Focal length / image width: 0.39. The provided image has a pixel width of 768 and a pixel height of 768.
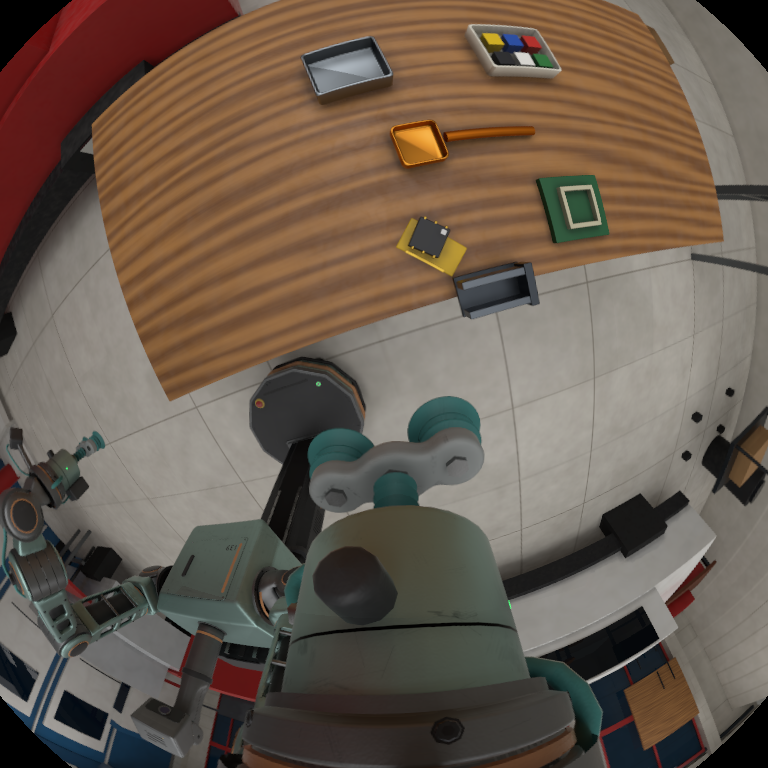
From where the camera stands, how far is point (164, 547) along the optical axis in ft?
7.314

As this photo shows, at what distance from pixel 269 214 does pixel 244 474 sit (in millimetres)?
1746

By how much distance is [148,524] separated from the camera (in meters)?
2.088

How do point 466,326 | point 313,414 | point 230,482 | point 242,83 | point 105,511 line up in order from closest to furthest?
point 242,83, point 313,414, point 466,326, point 230,482, point 105,511

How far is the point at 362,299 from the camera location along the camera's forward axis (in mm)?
551

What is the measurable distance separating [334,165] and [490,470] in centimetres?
182.4

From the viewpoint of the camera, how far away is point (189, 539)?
0.592m

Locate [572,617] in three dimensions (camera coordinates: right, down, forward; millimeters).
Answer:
(1470, 1820, 1482)

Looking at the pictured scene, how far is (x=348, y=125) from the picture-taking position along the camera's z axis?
413 millimetres

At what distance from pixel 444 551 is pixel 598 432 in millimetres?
2257

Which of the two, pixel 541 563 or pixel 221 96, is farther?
pixel 541 563

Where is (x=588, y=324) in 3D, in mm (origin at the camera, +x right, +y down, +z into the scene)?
(1179, -343, 1417)

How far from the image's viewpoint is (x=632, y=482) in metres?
1.954

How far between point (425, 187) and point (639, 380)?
2.068 m

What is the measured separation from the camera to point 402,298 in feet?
1.810

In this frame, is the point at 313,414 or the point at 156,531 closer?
the point at 313,414

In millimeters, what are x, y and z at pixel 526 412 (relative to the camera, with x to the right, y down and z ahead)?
(844, 169, 1625)

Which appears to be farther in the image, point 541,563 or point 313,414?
point 541,563

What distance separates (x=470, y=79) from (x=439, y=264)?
0.436m

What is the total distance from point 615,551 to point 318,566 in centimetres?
301.2

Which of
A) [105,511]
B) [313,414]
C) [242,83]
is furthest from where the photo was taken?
[105,511]

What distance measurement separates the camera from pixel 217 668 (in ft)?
4.425

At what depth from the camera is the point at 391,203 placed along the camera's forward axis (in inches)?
18.92
